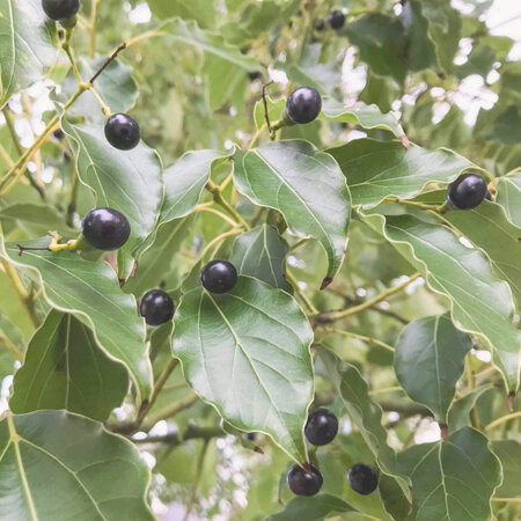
**From this photo, how wide is the glossy green leaf at (248,358)? Tell me briefly.**
I'd say 1.1 inches.

**If I'm looking through this camera, how far away is the glossy green leaf at (248,358)? Tell me briefly.**
The depth is 7.8 inches.

**Find the depth of the dark purple fruit at (105,229). Tell me briefly.**
Approximately 7.7 inches.

